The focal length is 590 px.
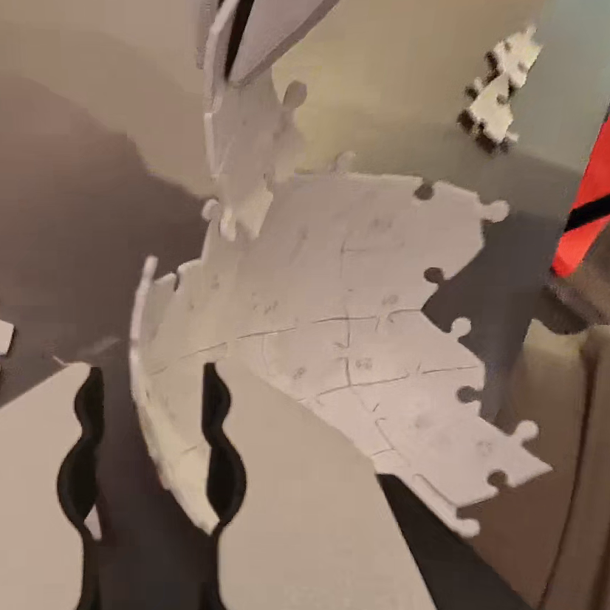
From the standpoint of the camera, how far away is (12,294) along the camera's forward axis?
0.165 m

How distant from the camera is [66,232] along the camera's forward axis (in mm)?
184

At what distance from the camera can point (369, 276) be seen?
0.200 m

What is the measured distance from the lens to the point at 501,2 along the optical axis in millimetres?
391
